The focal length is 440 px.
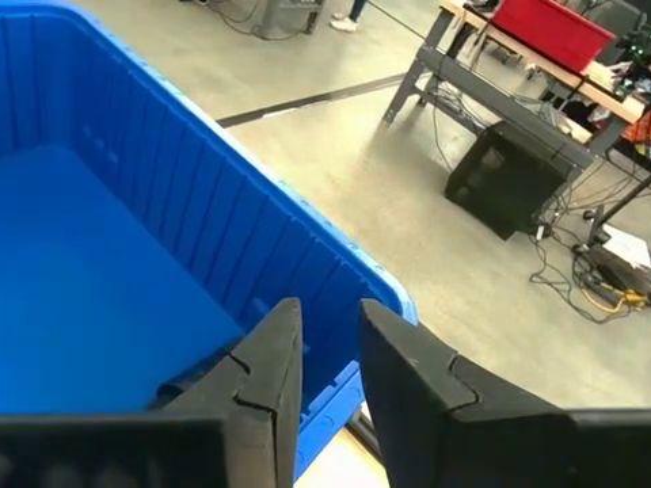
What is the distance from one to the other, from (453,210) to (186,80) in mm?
1765

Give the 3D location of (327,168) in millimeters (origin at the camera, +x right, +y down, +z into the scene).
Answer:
(9, -423, 2493)

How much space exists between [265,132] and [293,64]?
1.01m

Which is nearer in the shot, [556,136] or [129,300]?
[129,300]

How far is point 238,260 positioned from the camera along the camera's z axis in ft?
1.61

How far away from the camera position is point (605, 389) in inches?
82.33

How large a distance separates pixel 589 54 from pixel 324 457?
102.65 inches

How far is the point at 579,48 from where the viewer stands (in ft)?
7.68

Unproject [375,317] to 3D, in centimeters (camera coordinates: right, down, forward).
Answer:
(1.0, 1.6, 9.5)

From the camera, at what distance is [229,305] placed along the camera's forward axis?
0.53m

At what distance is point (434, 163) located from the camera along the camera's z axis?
2999mm

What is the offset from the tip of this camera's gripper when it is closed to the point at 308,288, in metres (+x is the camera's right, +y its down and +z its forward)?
(-0.021, 0.026, 0.330)

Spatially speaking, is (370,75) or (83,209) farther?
(370,75)

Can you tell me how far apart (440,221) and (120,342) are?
2282 millimetres

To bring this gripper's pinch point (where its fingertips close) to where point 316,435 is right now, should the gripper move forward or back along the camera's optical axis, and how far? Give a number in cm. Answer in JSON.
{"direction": "forward", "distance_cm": 15.6}

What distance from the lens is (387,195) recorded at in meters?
2.52

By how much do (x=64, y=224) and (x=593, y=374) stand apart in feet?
7.67

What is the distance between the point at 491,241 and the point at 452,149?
89.5 cm

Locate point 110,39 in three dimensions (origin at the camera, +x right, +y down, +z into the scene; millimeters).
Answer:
(-251, -238, 495)

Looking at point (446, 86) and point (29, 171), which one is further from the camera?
point (446, 86)

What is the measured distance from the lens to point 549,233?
2.93 meters

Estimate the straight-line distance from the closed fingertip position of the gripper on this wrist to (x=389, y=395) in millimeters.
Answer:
29

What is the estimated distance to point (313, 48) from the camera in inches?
141.28

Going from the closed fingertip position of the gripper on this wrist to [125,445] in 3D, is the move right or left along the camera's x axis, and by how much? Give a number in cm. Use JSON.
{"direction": "left", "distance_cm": 1.9}

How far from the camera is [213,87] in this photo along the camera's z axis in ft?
8.59

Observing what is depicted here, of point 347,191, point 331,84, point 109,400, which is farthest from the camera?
point 331,84

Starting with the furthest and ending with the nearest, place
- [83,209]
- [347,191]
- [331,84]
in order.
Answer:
[331,84]
[347,191]
[83,209]
